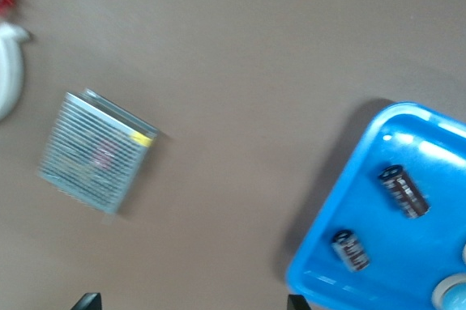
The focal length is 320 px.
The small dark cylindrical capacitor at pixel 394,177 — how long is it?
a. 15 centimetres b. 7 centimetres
b
